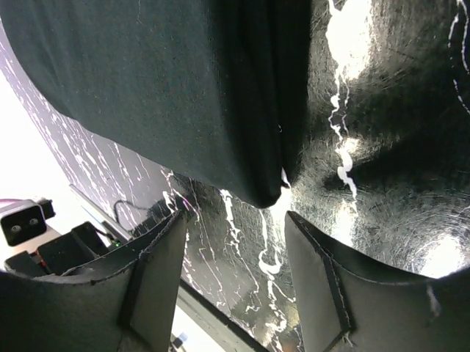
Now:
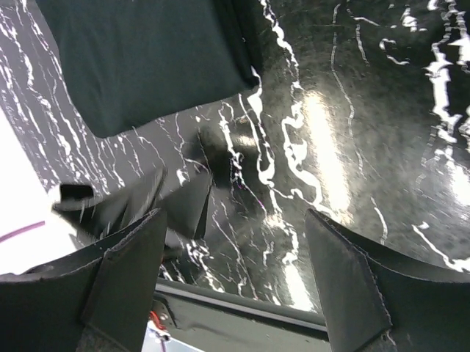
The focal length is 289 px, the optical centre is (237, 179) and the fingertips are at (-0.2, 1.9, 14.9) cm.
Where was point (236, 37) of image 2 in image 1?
[264, 128]
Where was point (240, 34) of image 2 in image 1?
[275, 119]
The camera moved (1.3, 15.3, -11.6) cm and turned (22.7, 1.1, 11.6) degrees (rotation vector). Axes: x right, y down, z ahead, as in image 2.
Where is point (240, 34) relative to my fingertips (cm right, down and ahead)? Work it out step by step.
Same point in image 1: (275, 119)
Lens distortion: small
Without the rotation = (275, 119) rotated by (-22.7, -1.1, -11.6) degrees = (268, 228)
Disparity in y = 228 - 34 = 194 px
Pixels from centre = 228 - 179 = 49 px
Depth = (focal length * move down - pixels from centre * move ahead) / disparity = (289 * 15.3 - 49 * (-11.6)) / 194 = (4421.7 - (-568.4)) / 194 = 4990.1 / 194 = 25.7 cm
Right of the camera ≈ 0.2 cm
Down from the camera ≈ -13.1 cm
From the fingertips = (right, down, depth) - fingertips = (0.2, -13.1, 25.7) - (-0.2, 1.9, 14.9) = (0.4, -15.0, 10.8) cm
Between the fingers? no
